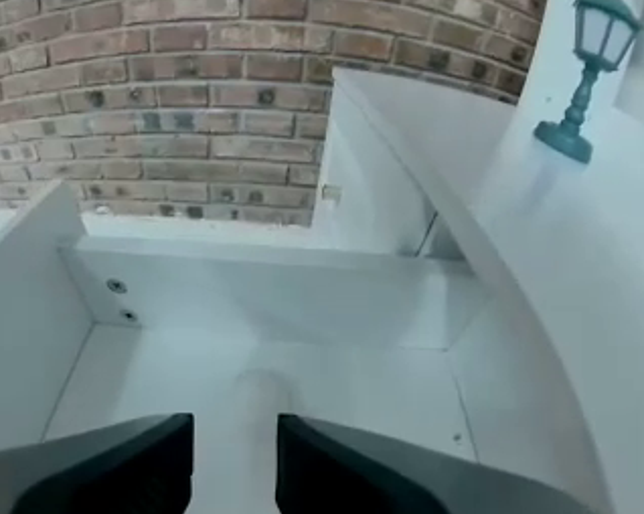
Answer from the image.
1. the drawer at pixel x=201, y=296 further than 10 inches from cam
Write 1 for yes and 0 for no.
0
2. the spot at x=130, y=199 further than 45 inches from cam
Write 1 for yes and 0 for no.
0
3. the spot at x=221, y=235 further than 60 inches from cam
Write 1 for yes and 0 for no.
0
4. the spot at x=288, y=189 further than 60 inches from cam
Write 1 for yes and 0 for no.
0
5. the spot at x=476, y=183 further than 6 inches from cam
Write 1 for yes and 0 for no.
1
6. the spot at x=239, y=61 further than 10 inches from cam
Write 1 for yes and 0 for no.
1
